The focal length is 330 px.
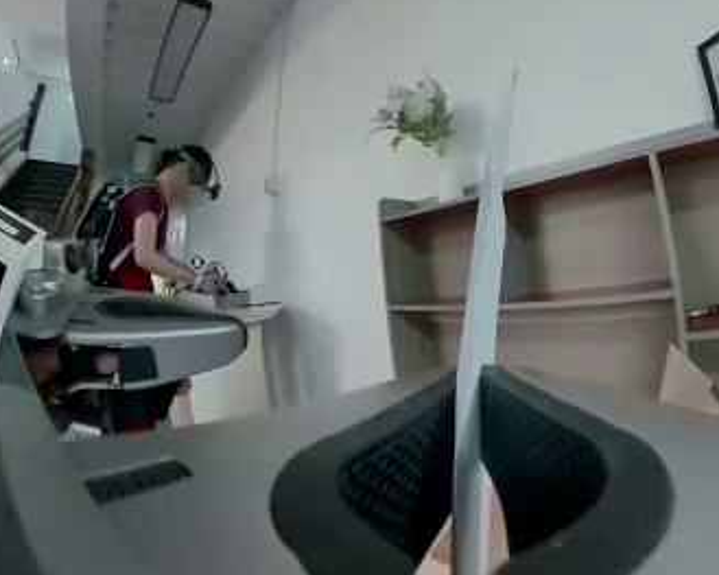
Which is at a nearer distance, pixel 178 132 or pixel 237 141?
pixel 237 141

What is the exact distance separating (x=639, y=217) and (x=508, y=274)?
286 mm

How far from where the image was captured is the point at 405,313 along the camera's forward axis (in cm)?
88.1

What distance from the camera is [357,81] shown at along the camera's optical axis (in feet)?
3.786

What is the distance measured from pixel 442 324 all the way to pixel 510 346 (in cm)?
20.6

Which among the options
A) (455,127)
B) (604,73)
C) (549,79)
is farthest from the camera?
(455,127)

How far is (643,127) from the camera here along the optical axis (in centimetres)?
41.1

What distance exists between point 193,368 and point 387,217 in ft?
2.185

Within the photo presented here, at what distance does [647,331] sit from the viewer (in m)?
0.466

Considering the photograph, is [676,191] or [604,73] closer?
[676,191]

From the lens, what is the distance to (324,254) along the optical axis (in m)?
1.366

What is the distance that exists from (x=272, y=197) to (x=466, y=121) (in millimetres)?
1284

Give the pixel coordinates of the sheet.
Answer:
[479, 359]

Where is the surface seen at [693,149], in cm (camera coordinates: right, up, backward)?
(49.2, 18.6, -29.6)

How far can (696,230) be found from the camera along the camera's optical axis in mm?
370

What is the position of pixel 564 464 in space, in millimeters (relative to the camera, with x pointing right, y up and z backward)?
(45, -46, -69)

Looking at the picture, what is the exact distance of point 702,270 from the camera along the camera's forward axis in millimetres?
372

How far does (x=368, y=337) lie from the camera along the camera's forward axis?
1.171m
